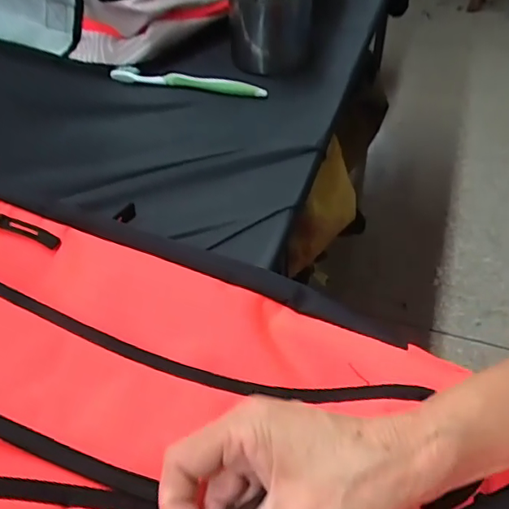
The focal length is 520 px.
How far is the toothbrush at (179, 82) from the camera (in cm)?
60.2
